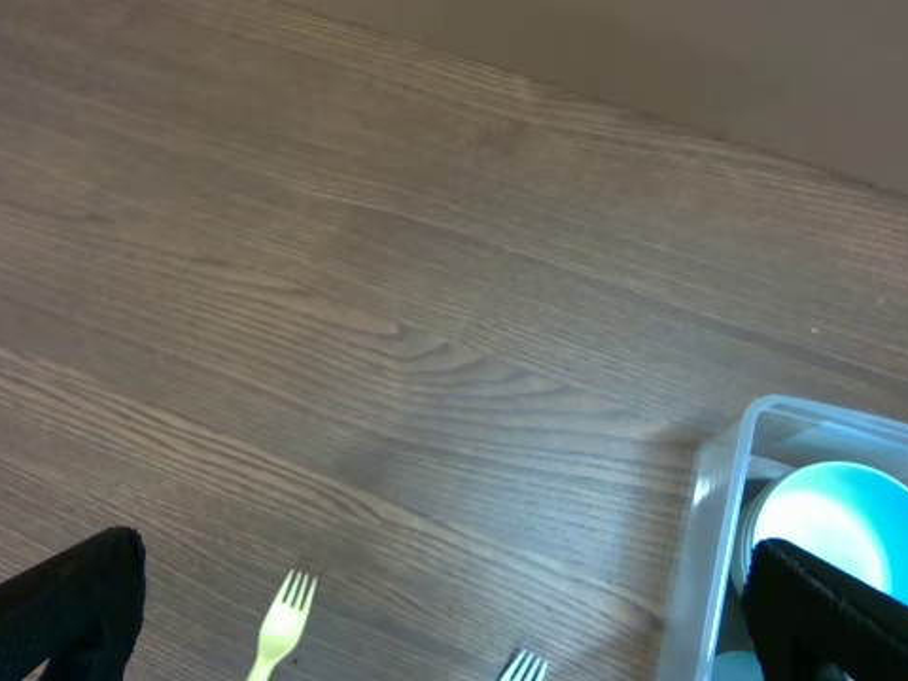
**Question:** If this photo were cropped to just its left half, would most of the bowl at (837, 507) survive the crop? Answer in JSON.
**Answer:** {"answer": "no"}

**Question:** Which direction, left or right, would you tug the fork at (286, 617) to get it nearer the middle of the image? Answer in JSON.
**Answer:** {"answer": "right"}

